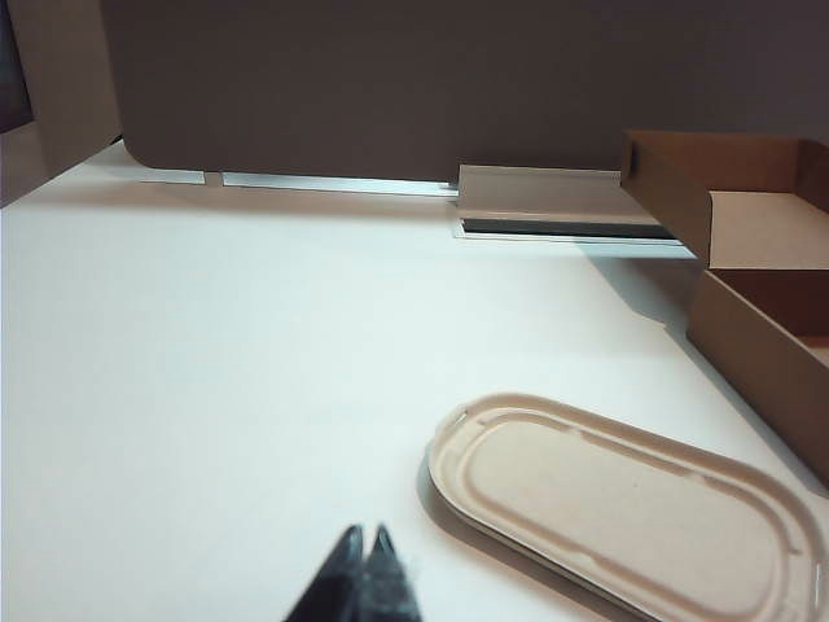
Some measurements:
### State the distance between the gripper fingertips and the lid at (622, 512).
About 0.247 metres

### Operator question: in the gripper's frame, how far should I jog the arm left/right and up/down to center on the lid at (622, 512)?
0.110 metres to the right, 0.160 metres down

